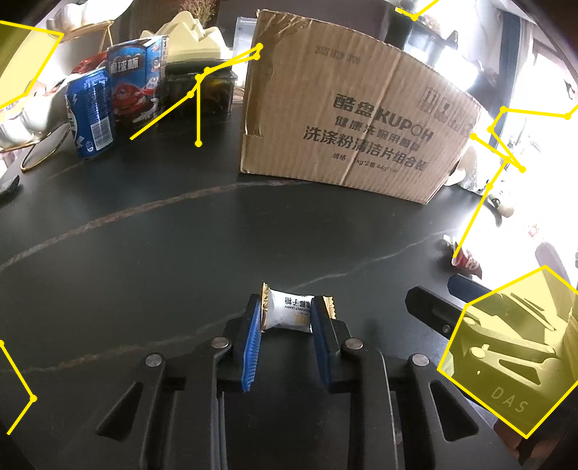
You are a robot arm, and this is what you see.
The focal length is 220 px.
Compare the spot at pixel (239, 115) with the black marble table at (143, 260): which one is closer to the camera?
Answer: The black marble table at (143, 260)
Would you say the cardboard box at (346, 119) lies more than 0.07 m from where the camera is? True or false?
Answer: True
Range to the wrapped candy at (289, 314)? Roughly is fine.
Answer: 0.11 m
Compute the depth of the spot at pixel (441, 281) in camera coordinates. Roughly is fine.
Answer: 0.17 m
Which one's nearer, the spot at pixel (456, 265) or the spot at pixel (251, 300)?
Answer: The spot at pixel (251, 300)
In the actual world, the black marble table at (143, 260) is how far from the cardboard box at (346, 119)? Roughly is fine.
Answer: 0.19 m
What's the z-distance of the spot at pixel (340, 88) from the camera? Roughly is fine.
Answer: 0.13 m
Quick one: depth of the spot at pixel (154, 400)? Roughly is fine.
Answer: 0.04 m
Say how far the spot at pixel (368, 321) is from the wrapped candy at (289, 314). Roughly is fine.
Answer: 0.06 m
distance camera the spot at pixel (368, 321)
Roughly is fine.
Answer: 0.14 m
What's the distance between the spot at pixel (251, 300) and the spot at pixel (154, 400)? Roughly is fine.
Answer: 0.07 m
